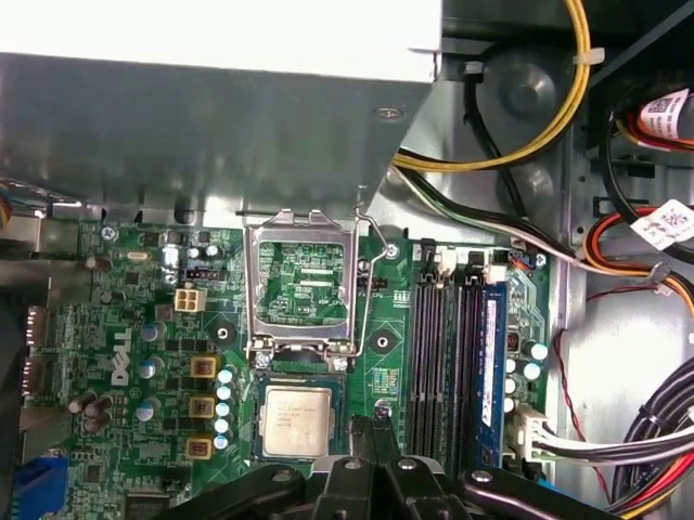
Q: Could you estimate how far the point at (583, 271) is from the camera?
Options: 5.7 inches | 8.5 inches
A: 8.5 inches
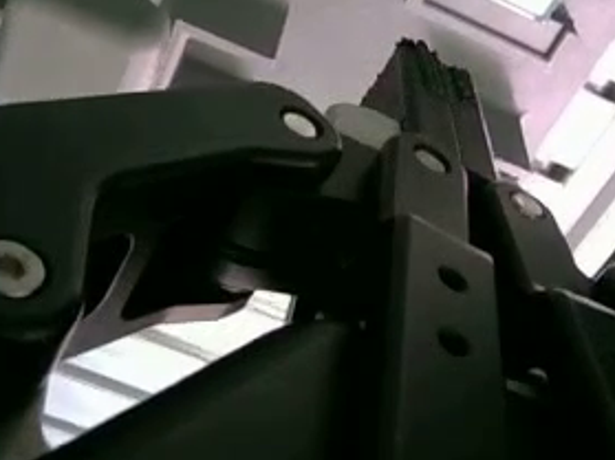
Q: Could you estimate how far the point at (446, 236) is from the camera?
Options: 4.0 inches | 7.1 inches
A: 4.0 inches
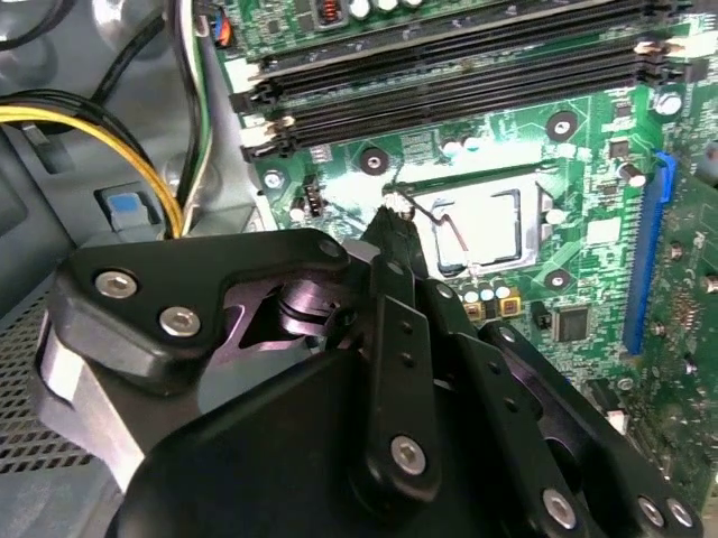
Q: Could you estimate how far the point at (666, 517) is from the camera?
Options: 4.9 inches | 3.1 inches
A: 3.1 inches
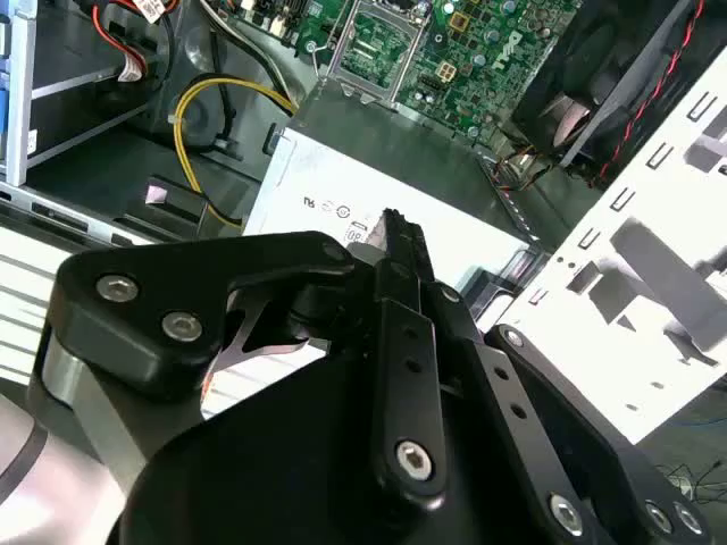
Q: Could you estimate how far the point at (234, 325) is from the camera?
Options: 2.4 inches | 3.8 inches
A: 3.8 inches
